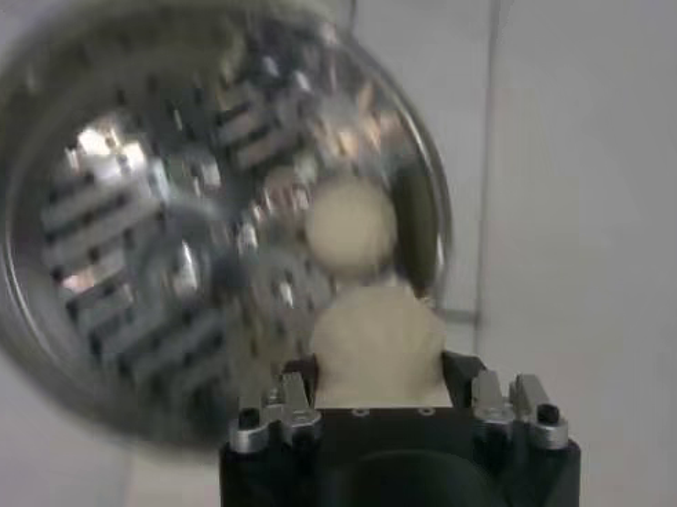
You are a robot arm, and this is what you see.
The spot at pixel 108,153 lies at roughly 33.1 cm from the camera.
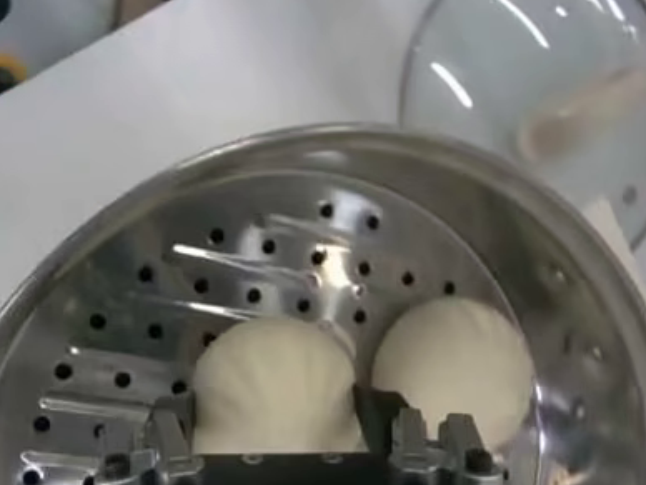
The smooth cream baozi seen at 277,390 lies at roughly 22.4 cm from the camera.
